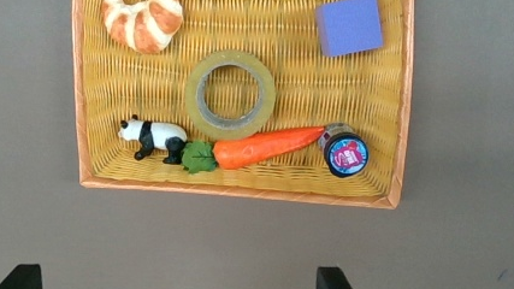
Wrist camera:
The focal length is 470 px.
- Reading the picture like a line of English text, which of the carrot near (x=235, y=154) or the panda toy near (x=154, y=136) would you reach first?
- The panda toy.
- A tally swapped the sizes of the two items. Which item, the basket near (x=250, y=5) or the tape near (x=219, y=128), did it record as the large one?
- The tape.
- Nudging the panda toy near (x=154, y=136) so it sits nearer the image's vertical centre line means moving it which way, right or left?
- Right.
